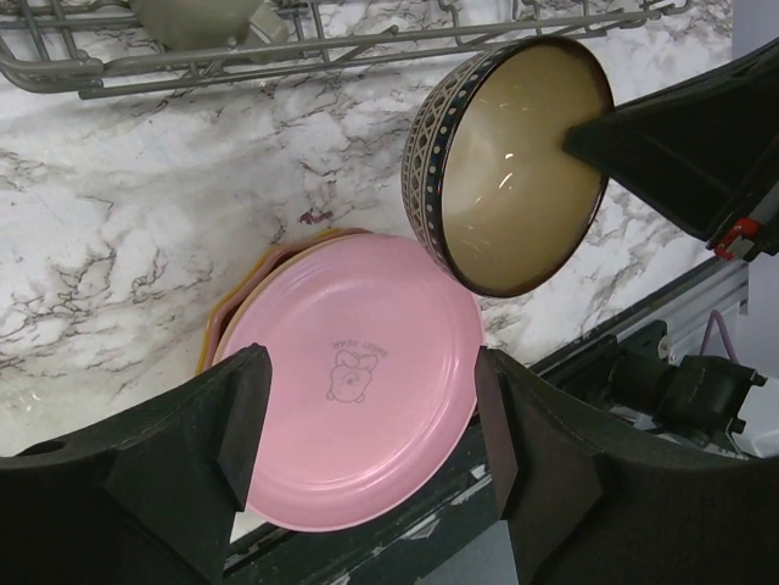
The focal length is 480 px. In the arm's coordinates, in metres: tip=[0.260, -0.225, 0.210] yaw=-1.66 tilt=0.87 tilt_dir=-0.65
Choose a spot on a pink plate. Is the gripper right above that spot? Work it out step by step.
Pink plate: at (371, 335)
Spot straight below the gripper: (253, 300)
Gap right in the image ≈ 0.086 m
Gap up in the image ≈ -0.036 m
Image right, in the arm's axes = (cos(yaw), sin(yaw)) = (cos(-1.66), sin(-1.66)) = (-0.089, -0.996)
Image up, in the arm's axes = (-sin(yaw), cos(yaw)) = (0.996, -0.089)
Move = gap right * image right + gap up * image up = 0.086 * (-0.089, -0.996) + (-0.036) * (0.996, -0.089) = (-0.044, -0.082) m
Target = tip + move = (0.260, -0.225) + (-0.044, -0.082) = (0.216, -0.307) m
Distance to move = sqrt((-0.044)^2 + (-0.082)^2) = 0.093 m
Lined up (within 0.02 m)? 0.093 >= 0.02, so no
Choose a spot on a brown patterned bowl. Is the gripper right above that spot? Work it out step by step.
Brown patterned bowl: at (502, 206)
Spot straight below the gripper: (253, 300)
Gap right in the image ≈ 0.116 m
Gap up in the image ≈ 0.050 m
Image right, in the arm's axes = (cos(yaw), sin(yaw)) = (cos(-1.66), sin(-1.66)) = (-0.089, -0.996)
Image up, in the arm's axes = (-sin(yaw), cos(yaw)) = (0.996, -0.089)
Move = gap right * image right + gap up * image up = 0.116 * (-0.089, -0.996) + 0.050 * (0.996, -0.089) = (0.039, -0.120) m
Target = tip + move = (0.260, -0.225) + (0.039, -0.120) = (0.299, -0.345) m
Distance to move = sqrt(0.039^2 + (-0.120)^2) = 0.126 m
Lined up (within 0.02 m)? 0.126 >= 0.02, so no
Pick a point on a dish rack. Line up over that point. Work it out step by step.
Dish rack: at (77, 31)
Spot straight below the gripper: (253, 300)
Gap right in the image ≈ -0.069 m
Gap up in the image ≈ 0.140 m
Image right, in the arm's axes = (cos(yaw), sin(yaw)) = (cos(-1.66), sin(-1.66)) = (-0.089, -0.996)
Image up, in the arm's axes = (-sin(yaw), cos(yaw)) = (0.996, -0.089)
Move = gap right * image right + gap up * image up = -0.069 * (-0.089, -0.996) + 0.140 * (0.996, -0.089) = (0.146, 0.056) m
Target = tip + move = (0.260, -0.225) + (0.146, 0.056) = (0.406, -0.169) m
Distance to move = sqrt(0.146^2 + 0.056^2) = 0.156 m
Already lined up (within 0.02 m)? 0.156 >= 0.02, so no
